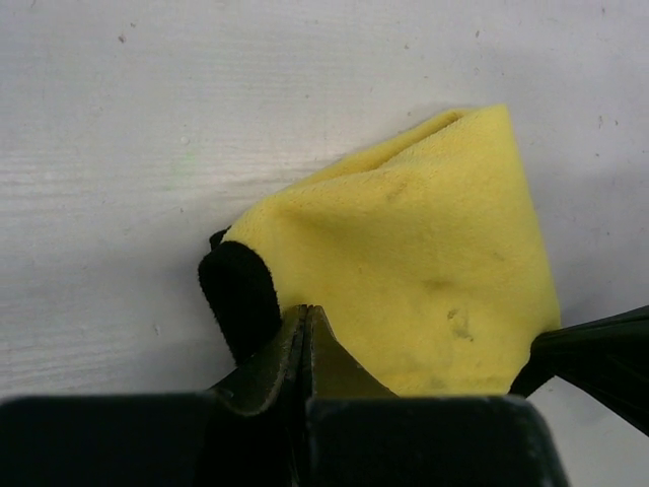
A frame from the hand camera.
Estimate the real-world distance between pixel (345, 135) and pixel (382, 102). Answer in cm. -> 2.5cm
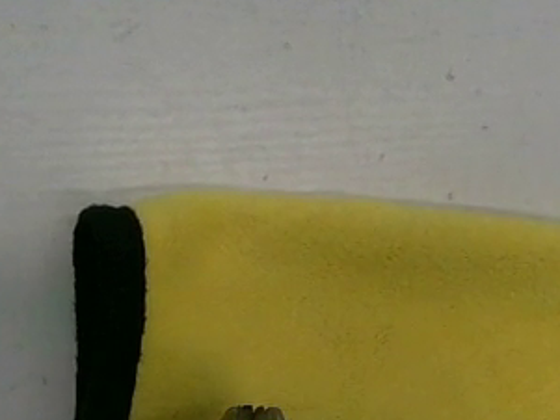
Estimate the real-world distance between pixel (257, 51) and pixel (8, 387). Answer in cm. -> 9.6cm
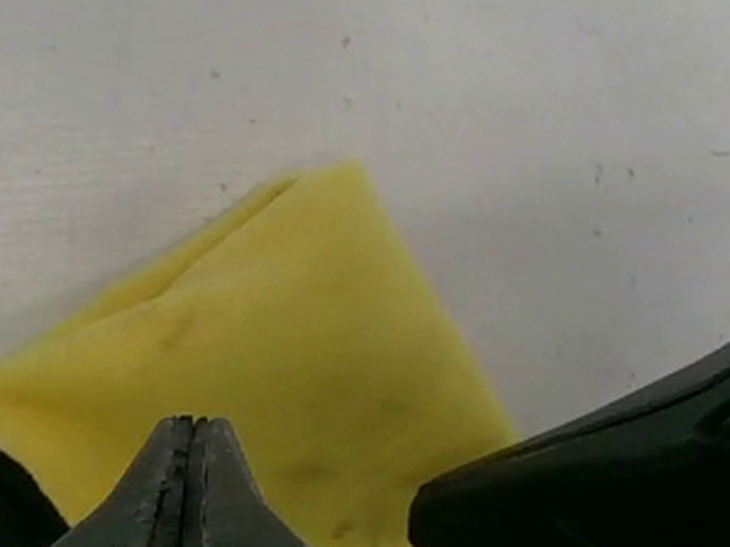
Estimate the real-world distance between pixel (355, 406) and pixel (631, 20). Answer in cm. -> 18.5cm
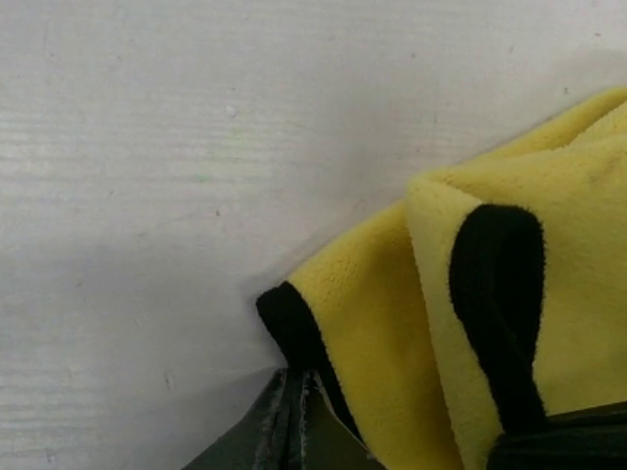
Estimate the real-world distance between pixel (328, 259) and pixel (104, 259). Answer in cm. -> 5.5cm
